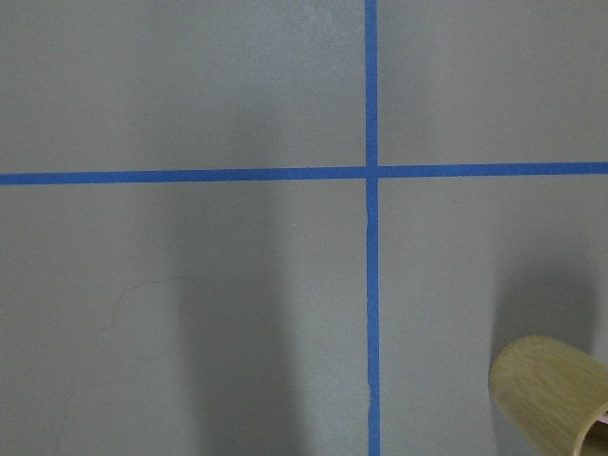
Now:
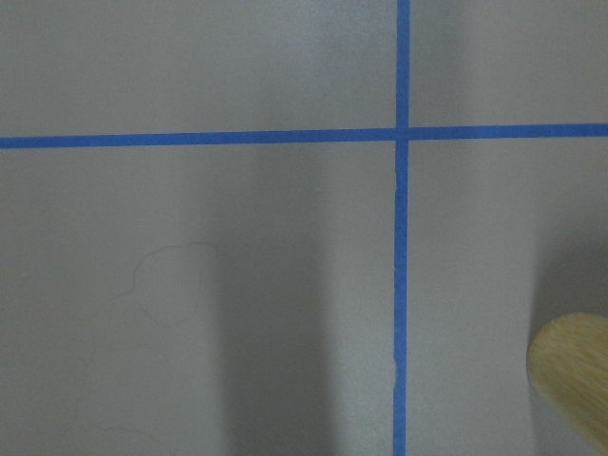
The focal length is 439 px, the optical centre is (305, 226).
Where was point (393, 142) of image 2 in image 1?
[364, 180]
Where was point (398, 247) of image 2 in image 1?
[370, 278]
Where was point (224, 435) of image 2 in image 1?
out of view
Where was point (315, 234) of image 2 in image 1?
[292, 267]
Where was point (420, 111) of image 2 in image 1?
[388, 151]
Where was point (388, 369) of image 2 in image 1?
[362, 393]
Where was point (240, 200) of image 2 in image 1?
[219, 236]
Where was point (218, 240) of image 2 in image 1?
[198, 274]
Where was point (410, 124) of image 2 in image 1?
[379, 163]
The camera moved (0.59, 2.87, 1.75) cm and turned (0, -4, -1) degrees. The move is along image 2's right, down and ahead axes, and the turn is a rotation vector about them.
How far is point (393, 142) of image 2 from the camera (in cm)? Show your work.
In image 1: (364, 180)
Lens distortion: small
Corrected for the turn = (364, 180) rotated by (0, 4, 1) degrees = (396, 181)
Shift in y = 181 - 142 = 39 px
Pixels from centre = 181 - 226 = -45 px
Depth = (focal length × move down - pixels from centre × move ahead) / shift = (439 × 2.87 - (-45) × 1.75) / 39 = (1259.93 - (-78.75)) / 39 = 1338.68 / 39 = 34.3 cm
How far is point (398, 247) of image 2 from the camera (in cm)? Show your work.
In image 1: (370, 278)
Lens distortion: small
Corrected for the turn = (370, 278) rotated by (0, 4, 1) degrees = (401, 280)
Shift in y = 280 - 247 = 33 px
Pixels from centre = 280 - 226 = 54 px
Depth = (focal length × move down - pixels from centre × move ahead) / shift = (439 × 2.87 - 54 × 1.75) / 33 = (1259.93 - 94.5) / 33 = 1165.43 / 33 = 35.3 cm
